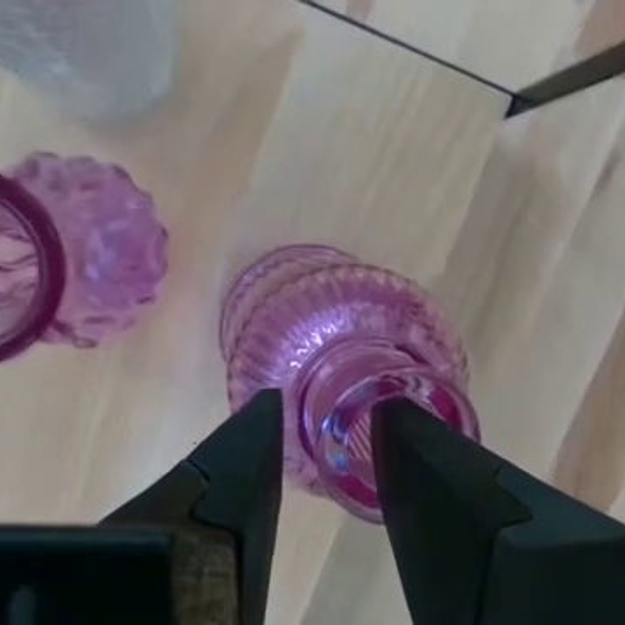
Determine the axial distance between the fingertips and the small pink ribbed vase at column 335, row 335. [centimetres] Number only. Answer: 1.5
